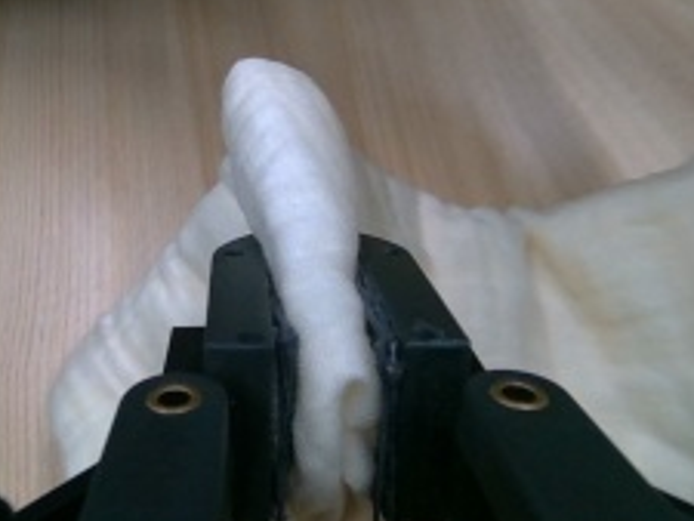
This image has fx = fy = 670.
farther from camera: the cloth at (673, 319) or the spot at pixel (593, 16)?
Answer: The spot at pixel (593, 16) lies farther out.
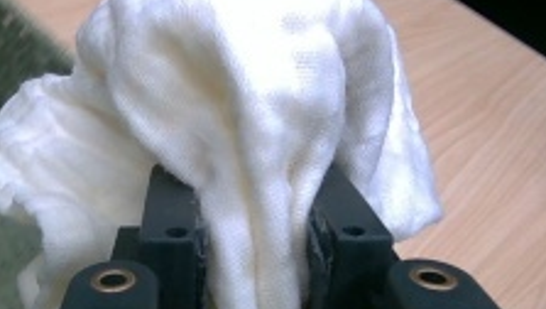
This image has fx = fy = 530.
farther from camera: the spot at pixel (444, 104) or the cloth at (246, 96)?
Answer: The spot at pixel (444, 104) lies farther out.
